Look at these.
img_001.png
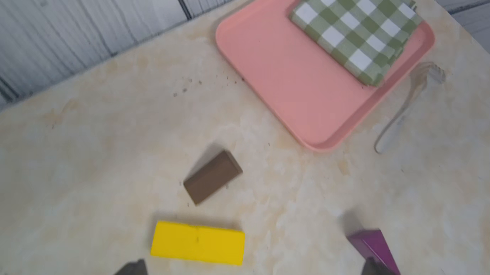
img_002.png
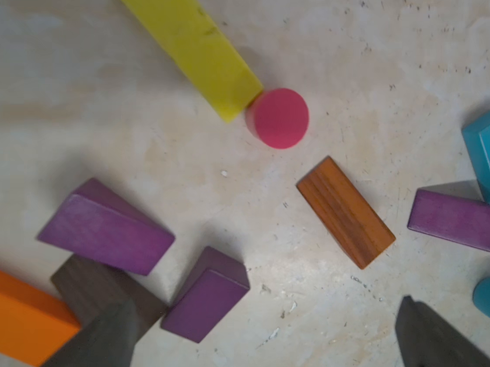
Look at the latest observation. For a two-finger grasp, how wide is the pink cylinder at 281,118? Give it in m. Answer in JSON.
{"value_m": 0.031}

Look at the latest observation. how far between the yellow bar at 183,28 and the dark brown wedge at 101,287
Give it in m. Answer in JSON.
{"value_m": 0.141}

